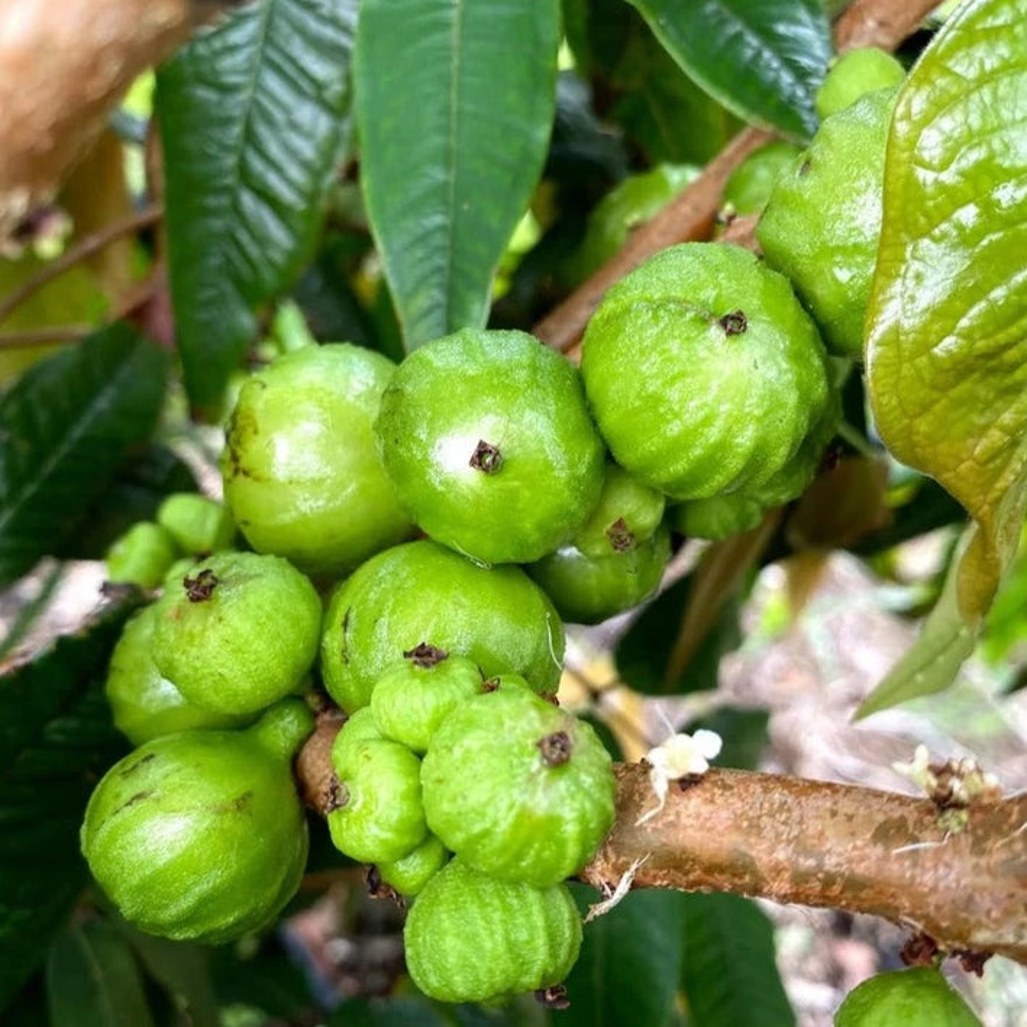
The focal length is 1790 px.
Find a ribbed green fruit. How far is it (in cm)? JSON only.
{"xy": [703, 370], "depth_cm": 19.9}
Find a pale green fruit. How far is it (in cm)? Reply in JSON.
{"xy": [203, 830], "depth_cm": 20.2}
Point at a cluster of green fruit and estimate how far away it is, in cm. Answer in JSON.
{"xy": [445, 600], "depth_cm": 20.3}
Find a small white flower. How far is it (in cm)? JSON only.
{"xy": [678, 762], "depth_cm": 19.1}
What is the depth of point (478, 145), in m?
0.24
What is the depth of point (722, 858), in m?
0.19
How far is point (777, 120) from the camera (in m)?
0.24
